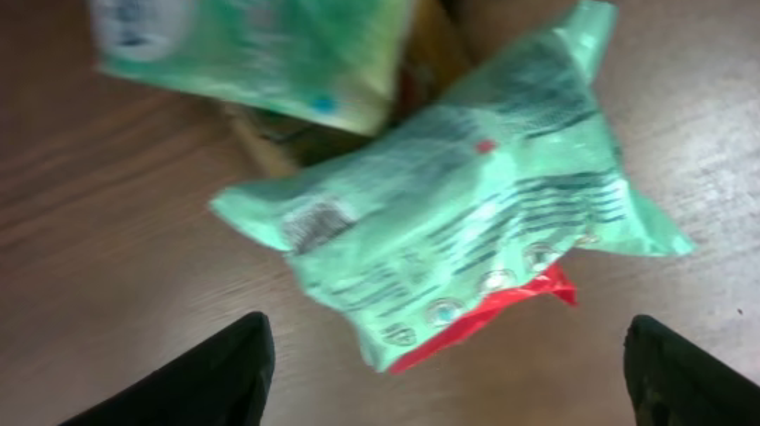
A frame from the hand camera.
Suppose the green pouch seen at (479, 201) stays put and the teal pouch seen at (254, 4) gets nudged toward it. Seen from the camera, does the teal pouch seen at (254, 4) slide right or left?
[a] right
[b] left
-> [a] right
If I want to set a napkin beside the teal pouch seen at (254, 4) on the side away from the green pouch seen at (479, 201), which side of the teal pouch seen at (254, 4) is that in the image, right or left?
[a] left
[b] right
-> [a] left
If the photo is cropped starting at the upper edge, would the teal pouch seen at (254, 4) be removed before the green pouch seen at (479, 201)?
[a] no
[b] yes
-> [b] yes
